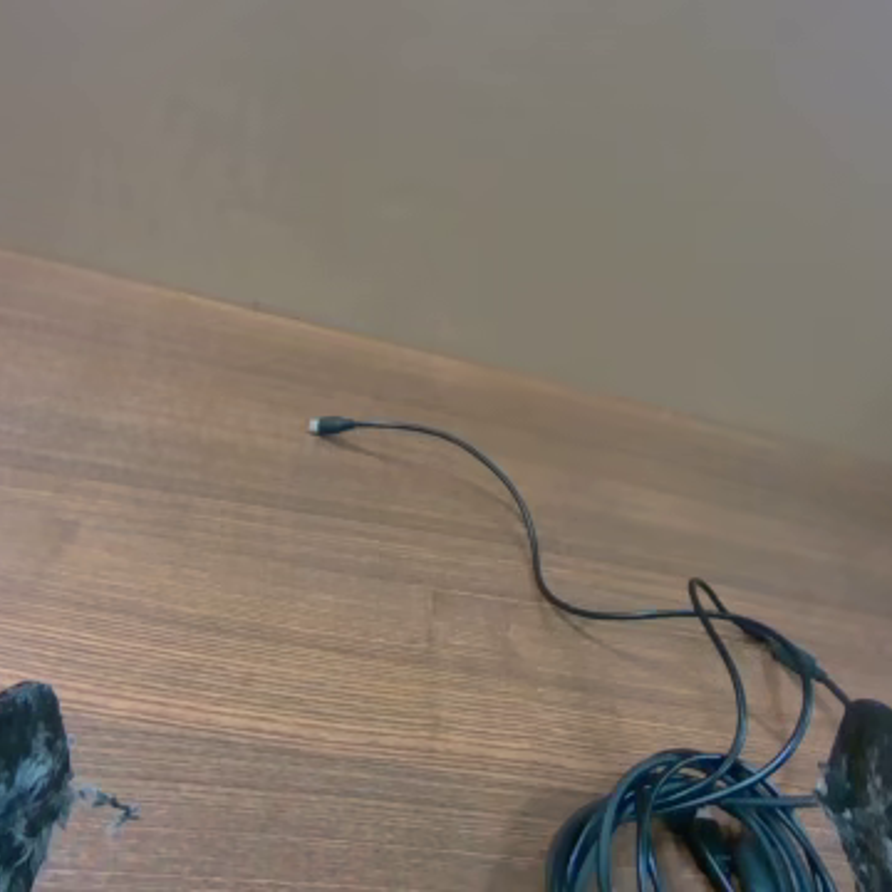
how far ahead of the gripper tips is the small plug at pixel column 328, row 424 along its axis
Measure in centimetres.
36.7 centimetres
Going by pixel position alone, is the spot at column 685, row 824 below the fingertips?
yes
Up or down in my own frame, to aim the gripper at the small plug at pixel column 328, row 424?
down
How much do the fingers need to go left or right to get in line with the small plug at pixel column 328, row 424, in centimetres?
7.9 centimetres to the left
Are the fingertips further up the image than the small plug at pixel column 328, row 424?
no
